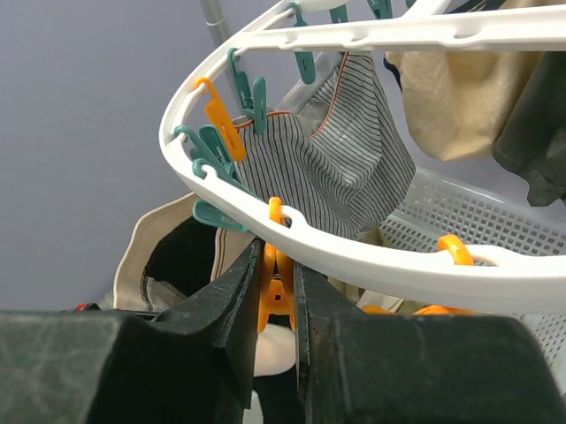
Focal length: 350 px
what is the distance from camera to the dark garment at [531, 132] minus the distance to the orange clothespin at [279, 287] Approximately 24.9 centimetres.
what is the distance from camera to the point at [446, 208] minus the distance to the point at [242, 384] Approximately 45.9 centimetres.
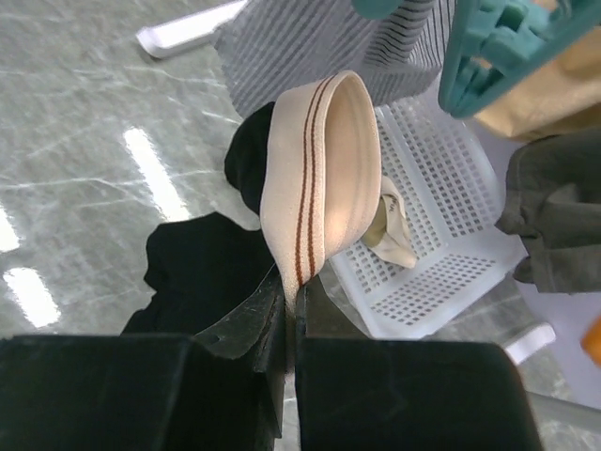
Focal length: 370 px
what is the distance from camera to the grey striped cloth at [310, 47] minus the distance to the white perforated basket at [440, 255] Approximately -27.0 centimetres.
